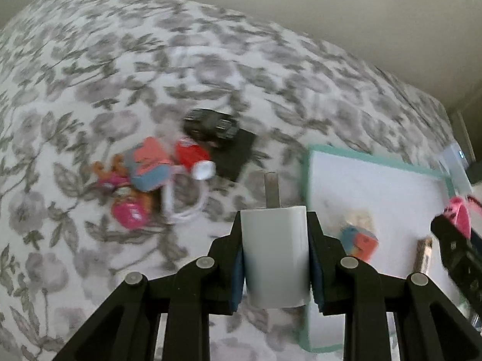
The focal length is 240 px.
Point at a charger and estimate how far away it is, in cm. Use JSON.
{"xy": [275, 255], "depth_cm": 8.7}
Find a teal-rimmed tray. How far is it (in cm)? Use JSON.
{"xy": [308, 186], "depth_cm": 25.2}
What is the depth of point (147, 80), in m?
0.28
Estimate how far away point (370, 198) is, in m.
0.30
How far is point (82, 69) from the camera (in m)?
0.26
